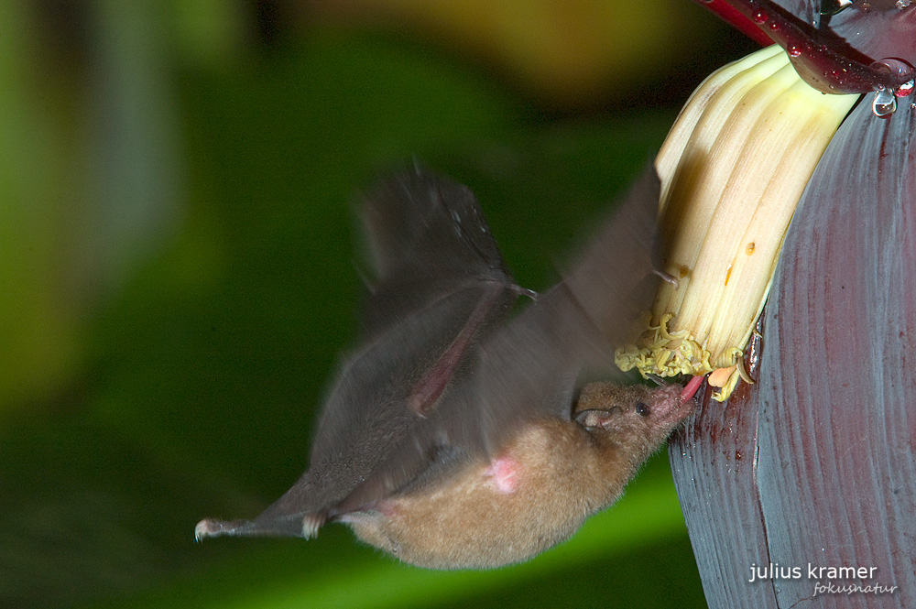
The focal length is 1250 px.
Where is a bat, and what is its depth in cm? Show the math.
Location: (477, 390)
Edges: (360, 537), (653, 170)
Span in pixels = sqrt((653 - 360)**2 + (537 - 170)**2) = 470 px
Real span ~ 8.0 cm
Depth = focal length * real span / span in pixels = 1250 * 8.0 / 470 = 21.3 cm
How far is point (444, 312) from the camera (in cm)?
22.2
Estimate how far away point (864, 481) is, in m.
0.203
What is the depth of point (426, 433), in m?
0.206
